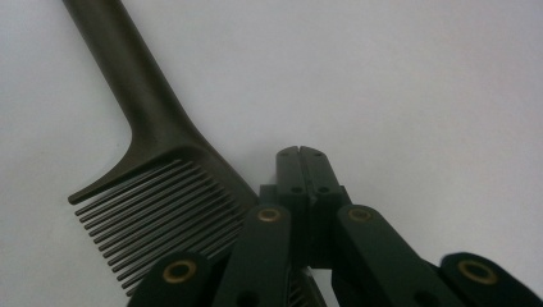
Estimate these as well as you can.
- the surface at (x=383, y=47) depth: 148 millimeters
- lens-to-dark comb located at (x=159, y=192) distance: 78 millimeters
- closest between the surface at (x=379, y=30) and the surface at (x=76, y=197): the surface at (x=76, y=197)
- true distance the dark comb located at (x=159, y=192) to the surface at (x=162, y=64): 64 millimeters
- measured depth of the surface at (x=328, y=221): 72 millimeters
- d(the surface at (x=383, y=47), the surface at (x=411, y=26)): 28 millimeters
